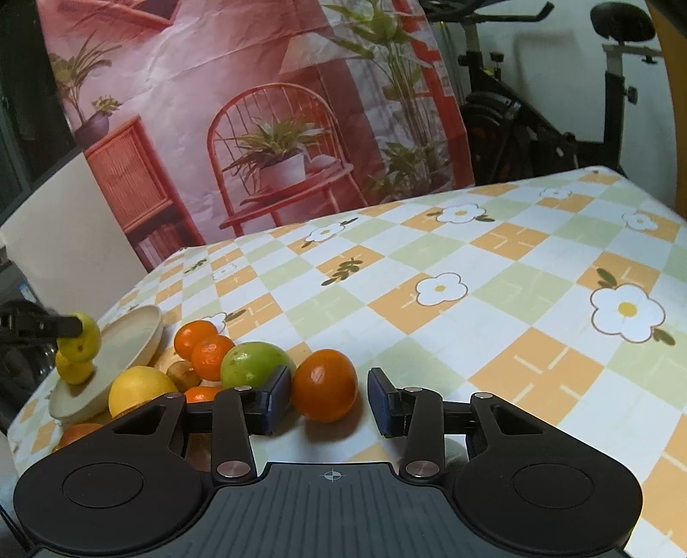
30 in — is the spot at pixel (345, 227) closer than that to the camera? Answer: yes
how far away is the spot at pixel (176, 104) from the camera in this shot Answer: 723 mm
